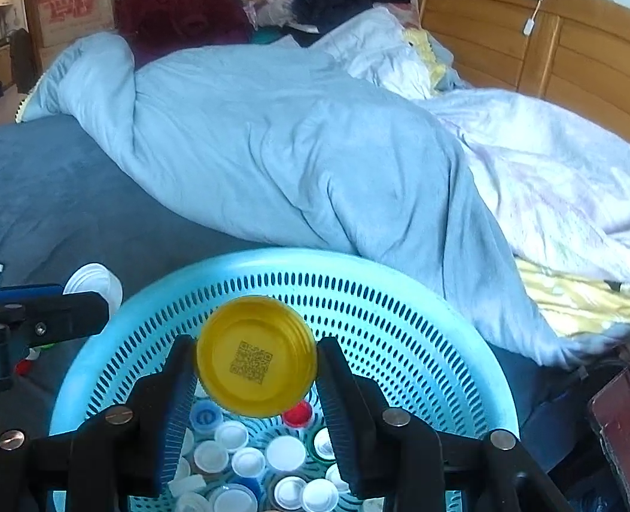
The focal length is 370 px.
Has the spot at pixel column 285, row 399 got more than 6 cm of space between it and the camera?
Yes.

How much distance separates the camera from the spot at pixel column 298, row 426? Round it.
Approx. 33 cm.

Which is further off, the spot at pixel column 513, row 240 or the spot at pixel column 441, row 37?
The spot at pixel column 441, row 37.

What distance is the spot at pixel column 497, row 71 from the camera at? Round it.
Approx. 104 cm.

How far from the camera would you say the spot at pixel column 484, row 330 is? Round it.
Approx. 40 cm.

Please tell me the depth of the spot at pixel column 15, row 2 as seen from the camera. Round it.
Approx. 338 cm.

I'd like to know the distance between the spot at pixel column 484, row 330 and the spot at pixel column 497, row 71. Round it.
Approx. 105 cm.

